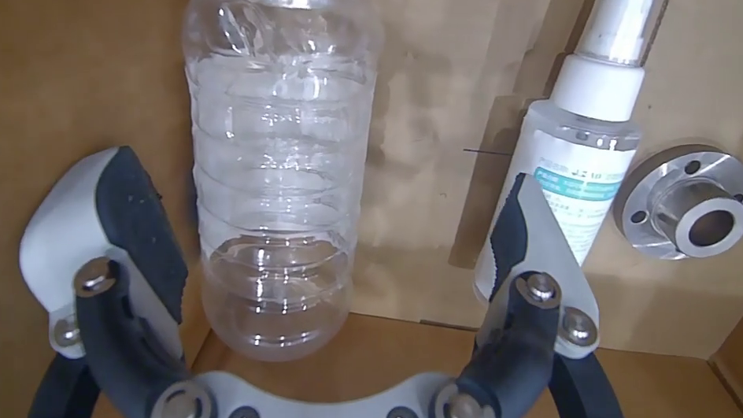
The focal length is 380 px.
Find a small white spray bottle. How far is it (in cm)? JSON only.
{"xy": [578, 142], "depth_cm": 12.9}
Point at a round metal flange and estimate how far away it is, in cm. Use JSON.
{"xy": [685, 203], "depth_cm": 14.9}
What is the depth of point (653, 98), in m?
0.150
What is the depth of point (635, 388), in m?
0.187
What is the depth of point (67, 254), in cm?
7.8
